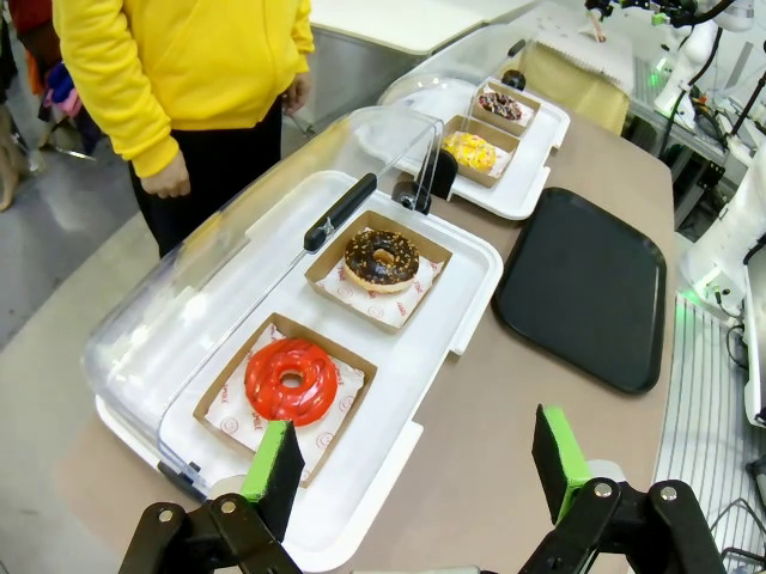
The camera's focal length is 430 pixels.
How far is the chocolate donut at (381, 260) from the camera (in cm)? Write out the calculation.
Actual size ≈ 8.9 cm
Opposite edges: (345, 258), (418, 264)
Size in the image = √((418 - 345)² + (264 - 258)²) = 73 px
Distance from the camera = focal length · actual size / size in the image = 430 · 8.9 / 73 = 52.4 cm
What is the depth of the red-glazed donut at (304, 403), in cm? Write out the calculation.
Actual size ≈ 8.9 cm
Opposite edges: (247, 370), (335, 391)
Size in the image = √((335 - 247)² + (391 - 370)²) = 90 px
Distance from the camera = focal length · actual size / size in the image = 430 · 8.9 / 90 = 42.5 cm
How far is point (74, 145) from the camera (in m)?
1.895
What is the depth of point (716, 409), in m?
0.650
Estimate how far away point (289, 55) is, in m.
0.674
